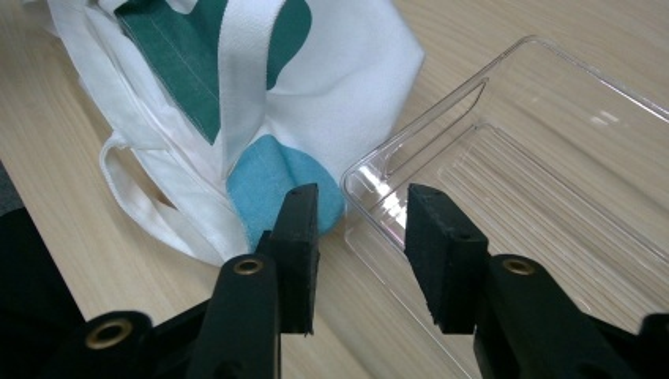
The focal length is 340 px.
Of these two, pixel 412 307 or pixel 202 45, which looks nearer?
pixel 412 307

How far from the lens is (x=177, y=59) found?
26.3cm

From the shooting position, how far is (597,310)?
0.667 feet

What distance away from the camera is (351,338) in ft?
0.65

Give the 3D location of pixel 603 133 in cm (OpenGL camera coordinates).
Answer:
(20.7, 4.3, -26.2)

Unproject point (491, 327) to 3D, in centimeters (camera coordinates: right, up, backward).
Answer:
(3.2, -2.8, -6.9)

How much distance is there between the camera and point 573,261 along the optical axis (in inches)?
8.53

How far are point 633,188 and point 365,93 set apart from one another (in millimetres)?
205

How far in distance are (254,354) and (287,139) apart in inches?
5.88

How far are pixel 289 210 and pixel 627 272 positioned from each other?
235 mm

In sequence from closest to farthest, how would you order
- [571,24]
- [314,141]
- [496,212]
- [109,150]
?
[314,141], [109,150], [496,212], [571,24]

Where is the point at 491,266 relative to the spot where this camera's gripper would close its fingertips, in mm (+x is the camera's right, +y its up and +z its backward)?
(24, -10, 40)

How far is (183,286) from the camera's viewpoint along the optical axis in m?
0.21

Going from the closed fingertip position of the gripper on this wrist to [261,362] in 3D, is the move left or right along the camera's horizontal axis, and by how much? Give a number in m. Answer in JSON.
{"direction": "left", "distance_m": 0.019}

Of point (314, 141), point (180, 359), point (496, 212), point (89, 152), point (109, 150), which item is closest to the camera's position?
point (180, 359)

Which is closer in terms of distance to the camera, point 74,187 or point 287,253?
point 287,253

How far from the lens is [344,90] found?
196 mm

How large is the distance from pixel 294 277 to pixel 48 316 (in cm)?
33.1

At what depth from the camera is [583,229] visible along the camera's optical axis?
0.23m

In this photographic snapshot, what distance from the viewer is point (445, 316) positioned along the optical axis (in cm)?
7.9

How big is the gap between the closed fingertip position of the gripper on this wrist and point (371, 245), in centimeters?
11.6

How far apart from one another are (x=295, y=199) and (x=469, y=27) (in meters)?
0.30

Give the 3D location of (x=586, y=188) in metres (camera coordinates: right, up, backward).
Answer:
(0.178, 0.000, -0.240)

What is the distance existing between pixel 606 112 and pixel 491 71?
5.90 inches

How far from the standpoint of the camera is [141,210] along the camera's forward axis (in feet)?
0.70

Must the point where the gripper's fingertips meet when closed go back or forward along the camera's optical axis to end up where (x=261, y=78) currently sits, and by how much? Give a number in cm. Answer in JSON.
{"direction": "forward", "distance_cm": 5.5}

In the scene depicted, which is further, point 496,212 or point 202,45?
point 202,45
